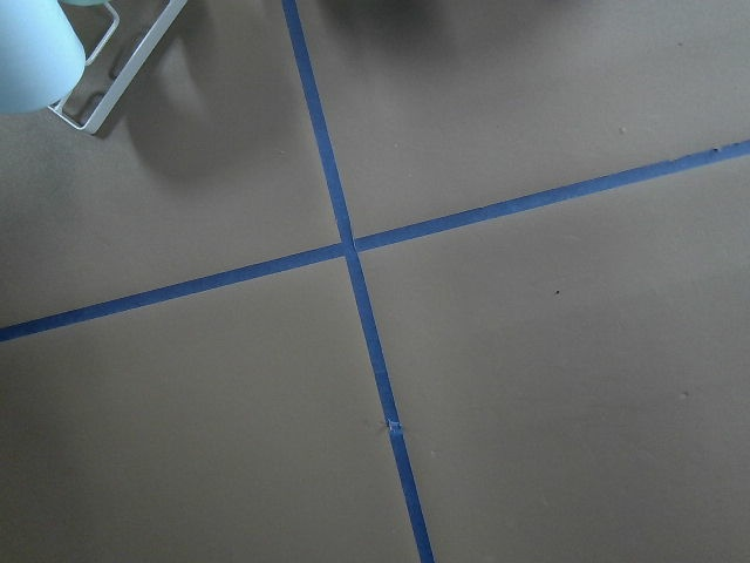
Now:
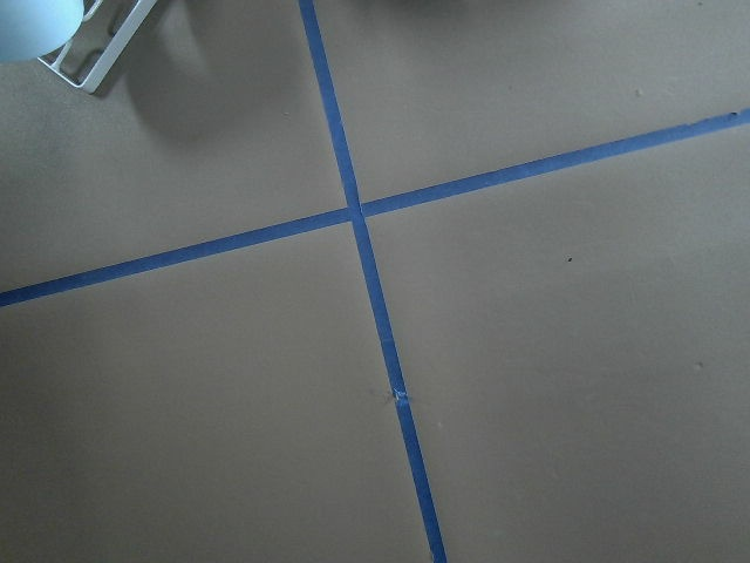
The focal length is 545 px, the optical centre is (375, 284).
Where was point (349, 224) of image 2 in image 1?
[343, 259]
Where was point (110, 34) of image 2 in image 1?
[111, 78]
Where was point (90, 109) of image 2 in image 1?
[92, 149]
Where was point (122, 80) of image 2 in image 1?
[122, 121]
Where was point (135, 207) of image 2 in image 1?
[135, 243]
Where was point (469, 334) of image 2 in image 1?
[460, 366]
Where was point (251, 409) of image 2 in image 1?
[248, 440]
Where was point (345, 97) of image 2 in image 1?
[337, 137]
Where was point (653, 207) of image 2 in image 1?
[637, 240]
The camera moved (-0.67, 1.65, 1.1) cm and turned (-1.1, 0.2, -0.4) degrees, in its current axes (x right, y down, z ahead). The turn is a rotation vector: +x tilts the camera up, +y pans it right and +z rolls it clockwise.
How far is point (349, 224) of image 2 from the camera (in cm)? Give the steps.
Same point in image 1: (343, 259)
Lens distortion: small
With the camera's turn undone = (343, 259) rotated by (1.1, -0.2, 0.4) degrees = (341, 248)
Parallax in y = 248 - 224 = 24 px
Pixels from centre = 248 - 284 = -36 px
Depth = (focal length × move down - pixels from centre × move ahead) / parallax = (545 × 1.65 - (-36) × 1.1) / 24 = (899.25 - (-39.6)) / 24 = 938.85 / 24 = 39.1 cm
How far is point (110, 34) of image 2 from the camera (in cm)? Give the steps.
Same point in image 1: (111, 78)
Lens distortion: small
With the camera's turn undone = (111, 78) rotated by (1.1, -0.2, 0.4) degrees = (108, 64)
Parallax in y = 64 - 34 = 30 px
Pixels from centre = 64 - 284 = -220 px
Depth = (focal length × move down - pixels from centre × move ahead) / parallax = (545 × 1.65 - (-220) × 1.1) / 30 = (899.25 - (-242)) / 30 = 1141.25 / 30 = 38.0 cm
